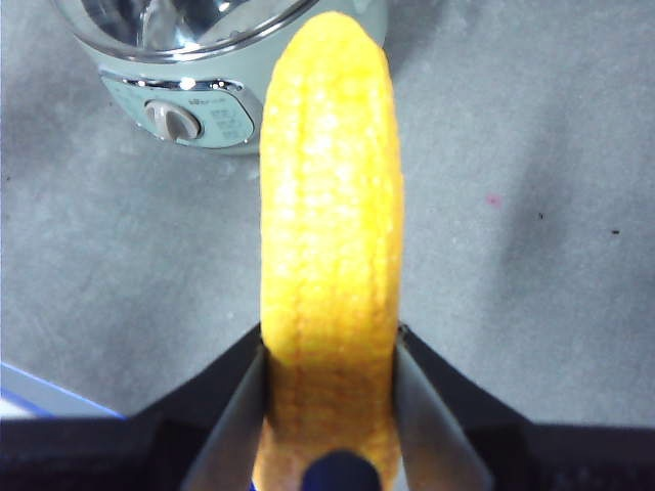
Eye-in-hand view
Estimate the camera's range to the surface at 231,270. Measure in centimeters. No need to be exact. Approximately 38 centimeters.
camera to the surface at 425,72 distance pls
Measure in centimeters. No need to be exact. Approximately 41 centimeters.
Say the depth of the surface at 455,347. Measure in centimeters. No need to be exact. Approximately 33 centimeters.
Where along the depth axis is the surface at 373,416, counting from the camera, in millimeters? Approximately 111 millimeters.
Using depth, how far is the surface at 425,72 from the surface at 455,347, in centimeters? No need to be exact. Approximately 24 centimeters.
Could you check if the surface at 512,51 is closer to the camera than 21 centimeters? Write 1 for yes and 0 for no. 0
